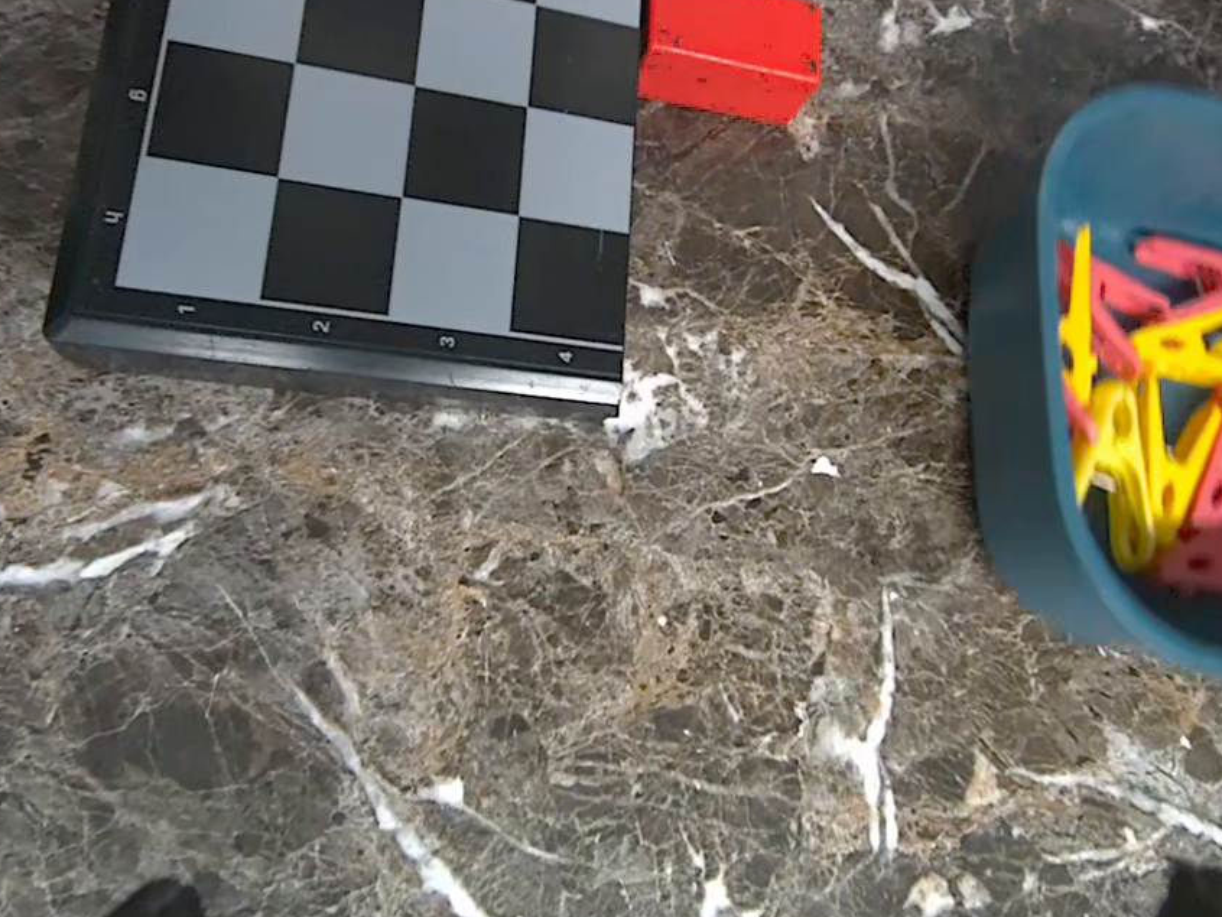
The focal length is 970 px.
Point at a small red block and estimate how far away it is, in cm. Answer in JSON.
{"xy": [728, 38], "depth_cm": 30.7}
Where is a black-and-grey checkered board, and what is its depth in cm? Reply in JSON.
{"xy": [392, 122], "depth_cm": 26.7}
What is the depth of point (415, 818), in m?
0.253
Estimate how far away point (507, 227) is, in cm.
26.9
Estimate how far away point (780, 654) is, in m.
0.291
